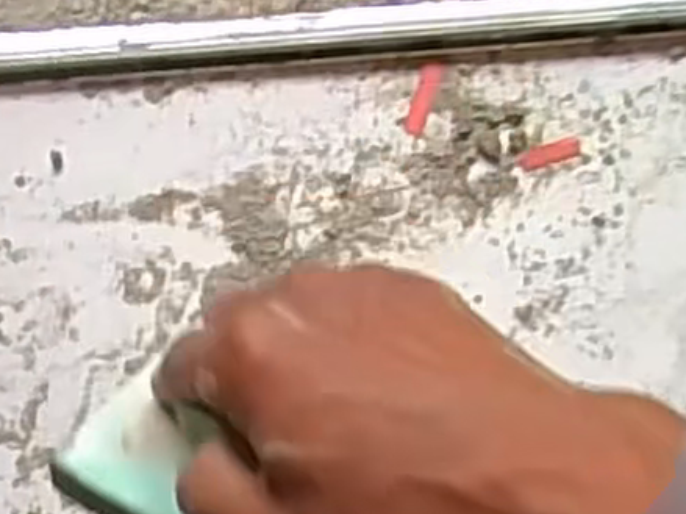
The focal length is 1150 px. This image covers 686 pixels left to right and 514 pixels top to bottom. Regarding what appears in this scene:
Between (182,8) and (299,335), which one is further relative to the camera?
(182,8)

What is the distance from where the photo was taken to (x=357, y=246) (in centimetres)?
54.3

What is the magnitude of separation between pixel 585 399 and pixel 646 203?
0.278 metres

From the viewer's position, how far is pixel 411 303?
33.8cm

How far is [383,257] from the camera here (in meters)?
0.546

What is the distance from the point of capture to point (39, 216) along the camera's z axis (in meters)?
0.520

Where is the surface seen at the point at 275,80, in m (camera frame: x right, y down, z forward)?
(-0.032, -0.085, 0.549)

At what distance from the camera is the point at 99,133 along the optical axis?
52.7 centimetres

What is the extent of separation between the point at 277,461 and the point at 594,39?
1.103 ft

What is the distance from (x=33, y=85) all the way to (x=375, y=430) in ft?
0.973

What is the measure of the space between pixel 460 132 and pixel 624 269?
0.105 metres

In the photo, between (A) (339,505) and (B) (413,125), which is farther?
(B) (413,125)

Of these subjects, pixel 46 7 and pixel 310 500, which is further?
pixel 46 7

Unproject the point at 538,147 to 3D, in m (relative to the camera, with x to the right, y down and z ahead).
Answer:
(0.095, -0.053, 0.562)

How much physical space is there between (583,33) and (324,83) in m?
0.127

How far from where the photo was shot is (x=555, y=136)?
563mm

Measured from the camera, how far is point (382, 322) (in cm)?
32.5

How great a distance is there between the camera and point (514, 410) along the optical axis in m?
0.304

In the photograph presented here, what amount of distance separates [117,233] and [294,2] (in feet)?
0.587

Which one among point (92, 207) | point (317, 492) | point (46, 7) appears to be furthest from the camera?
point (46, 7)

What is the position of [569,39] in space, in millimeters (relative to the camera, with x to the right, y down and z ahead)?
(111, -107, 566)

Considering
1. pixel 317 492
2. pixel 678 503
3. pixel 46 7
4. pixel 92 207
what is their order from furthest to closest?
pixel 46 7
pixel 92 207
pixel 317 492
pixel 678 503

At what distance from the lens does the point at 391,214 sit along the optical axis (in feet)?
1.794
